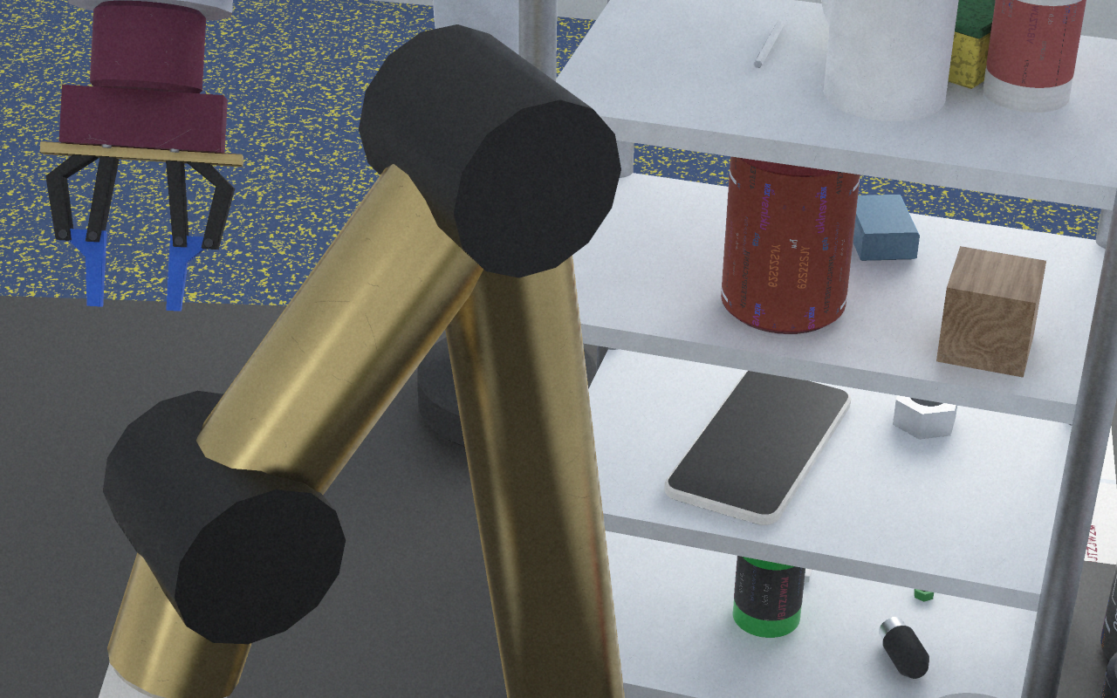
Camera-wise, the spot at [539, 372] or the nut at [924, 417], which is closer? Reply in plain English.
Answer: The spot at [539, 372] sits closer.
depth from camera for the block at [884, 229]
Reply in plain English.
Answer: It's roughly 1.217 metres from the lens.
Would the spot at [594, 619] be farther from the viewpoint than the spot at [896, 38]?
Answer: No.
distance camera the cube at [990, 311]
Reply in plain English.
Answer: That's 1.099 metres.
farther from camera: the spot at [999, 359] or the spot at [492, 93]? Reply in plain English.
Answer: The spot at [999, 359] is more distant.
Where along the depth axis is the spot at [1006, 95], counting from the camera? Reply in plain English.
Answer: 1.092 metres or so.
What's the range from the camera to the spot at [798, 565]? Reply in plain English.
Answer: Approximately 1.205 metres.
